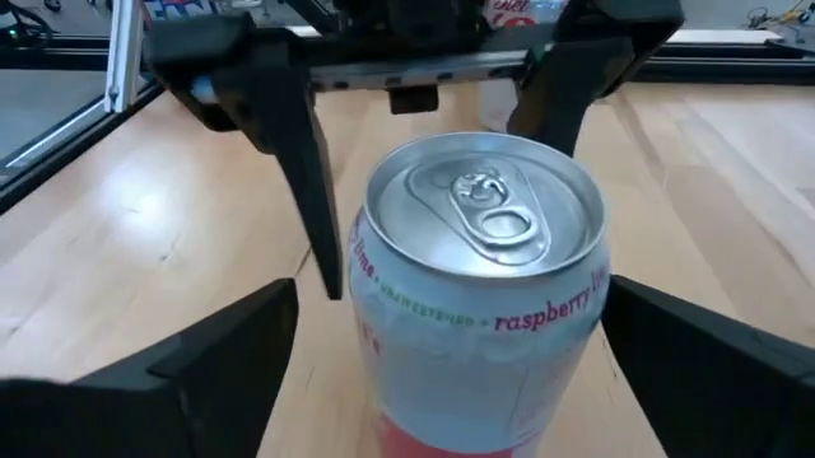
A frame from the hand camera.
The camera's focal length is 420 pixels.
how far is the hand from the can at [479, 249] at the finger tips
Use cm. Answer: 2.8 cm
